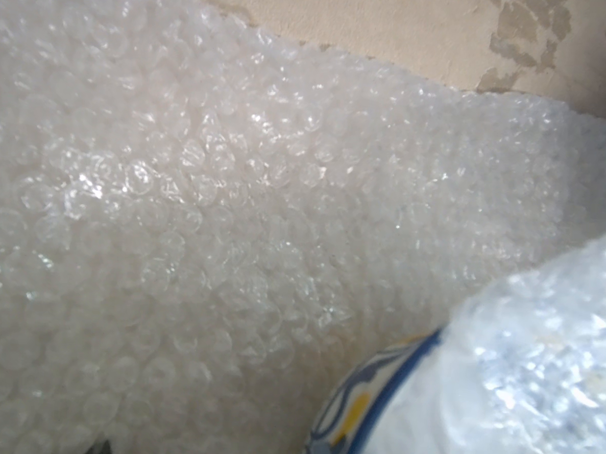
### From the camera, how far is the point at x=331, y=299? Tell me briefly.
Estimated at 12.3 centimetres.

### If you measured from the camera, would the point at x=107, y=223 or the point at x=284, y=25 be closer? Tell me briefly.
Going with the point at x=107, y=223.

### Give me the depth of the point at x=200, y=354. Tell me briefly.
Close to 9.9 centimetres.

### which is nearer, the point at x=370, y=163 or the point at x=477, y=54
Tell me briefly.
That's the point at x=370, y=163.

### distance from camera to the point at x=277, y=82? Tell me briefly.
That's 12.0 centimetres.

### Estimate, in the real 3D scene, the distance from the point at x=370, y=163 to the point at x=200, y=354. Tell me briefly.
That's roughly 8.9 centimetres.

